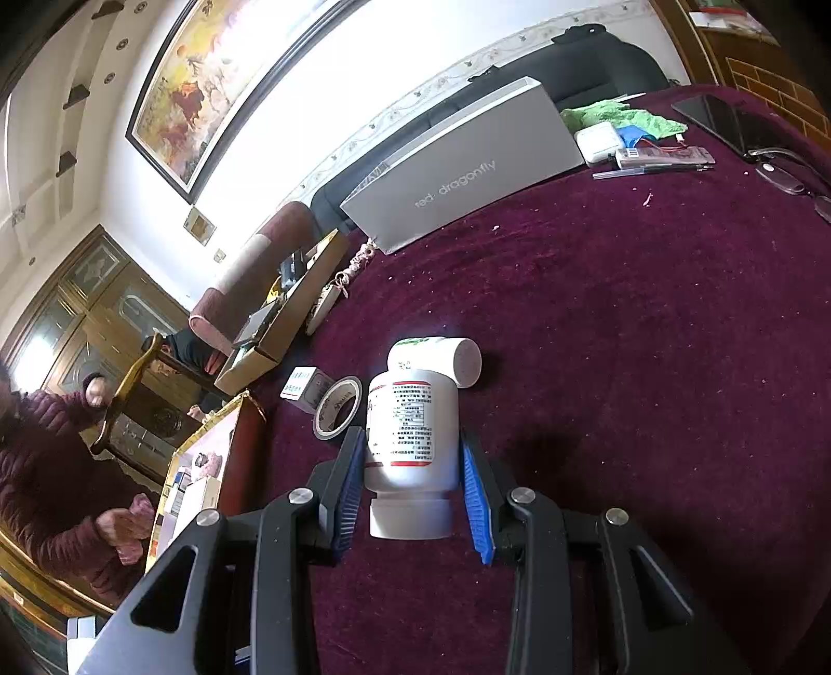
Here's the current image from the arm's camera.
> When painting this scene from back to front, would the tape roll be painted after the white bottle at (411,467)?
no
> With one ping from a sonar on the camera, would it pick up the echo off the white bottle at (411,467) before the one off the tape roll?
yes
